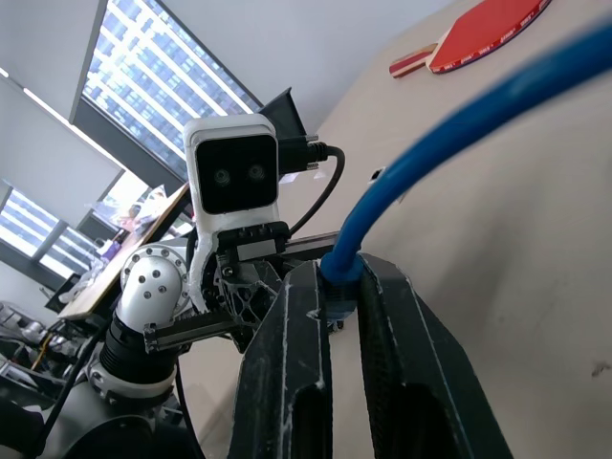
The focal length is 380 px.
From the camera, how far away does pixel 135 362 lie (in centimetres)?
28.6

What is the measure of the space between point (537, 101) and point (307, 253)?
0.518 ft

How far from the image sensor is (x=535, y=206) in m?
0.23

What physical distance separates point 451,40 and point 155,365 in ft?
1.73

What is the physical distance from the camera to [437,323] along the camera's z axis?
0.07 m

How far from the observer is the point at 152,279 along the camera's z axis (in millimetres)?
278

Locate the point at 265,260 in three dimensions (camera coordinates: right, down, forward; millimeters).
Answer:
(-18, 16, 193)

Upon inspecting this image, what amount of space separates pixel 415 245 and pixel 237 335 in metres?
0.16

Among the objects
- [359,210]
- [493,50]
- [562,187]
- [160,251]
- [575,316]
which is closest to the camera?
[359,210]

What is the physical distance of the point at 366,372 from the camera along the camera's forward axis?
0.07m

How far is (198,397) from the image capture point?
0.39m

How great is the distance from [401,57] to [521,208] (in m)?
0.48

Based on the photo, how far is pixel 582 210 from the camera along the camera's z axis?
20.9 centimetres

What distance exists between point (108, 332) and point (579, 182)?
0.34 m

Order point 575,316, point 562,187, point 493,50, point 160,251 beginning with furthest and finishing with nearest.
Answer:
1. point 493,50
2. point 160,251
3. point 562,187
4. point 575,316

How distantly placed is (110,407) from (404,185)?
0.31 m

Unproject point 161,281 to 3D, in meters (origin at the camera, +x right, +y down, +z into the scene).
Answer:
(-0.104, 0.039, 0.279)

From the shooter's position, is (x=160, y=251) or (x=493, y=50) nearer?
(x=160, y=251)

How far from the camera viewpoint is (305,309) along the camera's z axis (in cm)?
7.1

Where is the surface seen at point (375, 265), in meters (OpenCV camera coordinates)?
(0.017, 0.008, 0.085)

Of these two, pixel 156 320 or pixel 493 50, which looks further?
pixel 493 50

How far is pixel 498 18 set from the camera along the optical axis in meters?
0.45

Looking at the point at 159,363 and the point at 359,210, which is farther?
the point at 159,363
